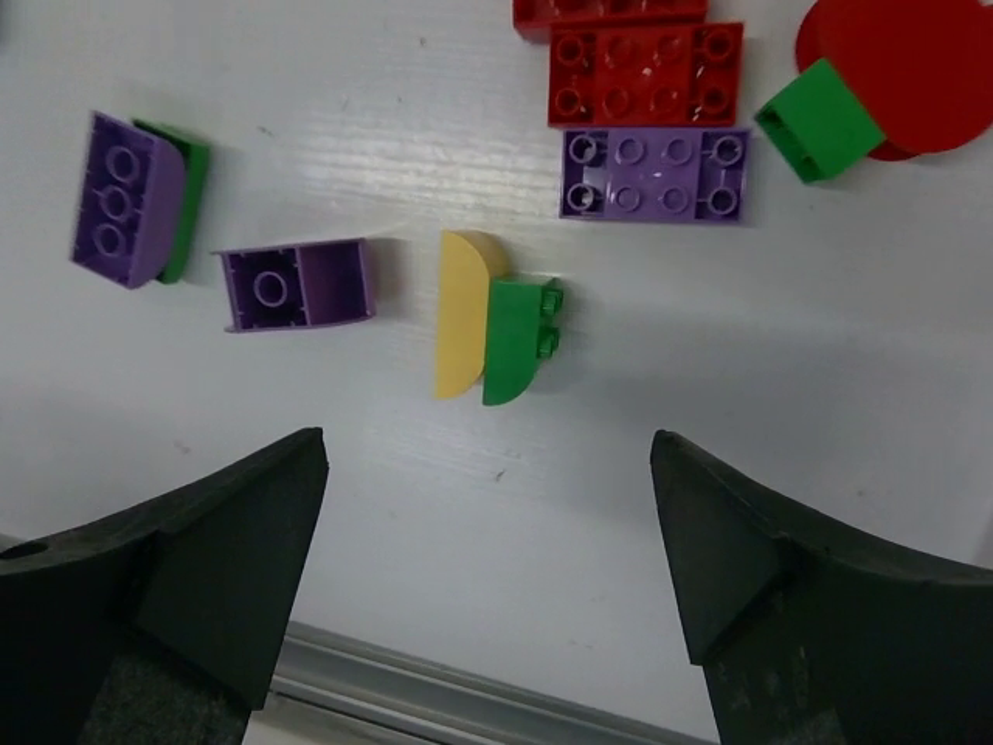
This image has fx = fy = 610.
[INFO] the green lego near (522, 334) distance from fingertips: 8 cm
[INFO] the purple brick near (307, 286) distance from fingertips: 11 cm
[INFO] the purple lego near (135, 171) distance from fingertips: 19 cm
